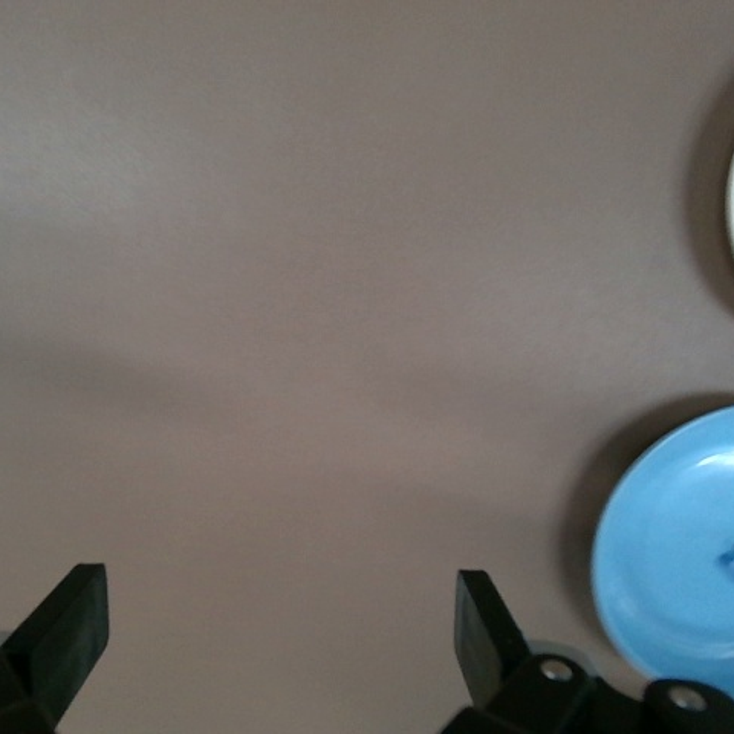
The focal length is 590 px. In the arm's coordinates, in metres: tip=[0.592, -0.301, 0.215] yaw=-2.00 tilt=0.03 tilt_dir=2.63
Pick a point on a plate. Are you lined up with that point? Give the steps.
Plate: pixel (698, 572)
Where the gripper would land: (304, 430)
Gap right in the picture: about 0.257 m
Gap up in the picture: about -0.099 m
Picture right, in the arm's axes = (cos(yaw), sin(yaw)) = (cos(-2.00), sin(-2.00)) = (-0.416, -0.909)
Picture up, in the arm's axes = (-sin(yaw), cos(yaw)) = (0.909, -0.416)
Move = gap right * picture right + gap up * picture up = 0.257 * (-0.416, -0.909) + (-0.099) * (0.909, -0.416) = (-0.197, -0.192) m
Target = tip + move = (0.592, -0.301) + (-0.197, -0.192) = (0.395, -0.493) m
Length of the move = sqrt((-0.197)^2 + (-0.192)^2) = 0.275 m
Lined up (within 0.02 m)? 0.275 >= 0.02, so no
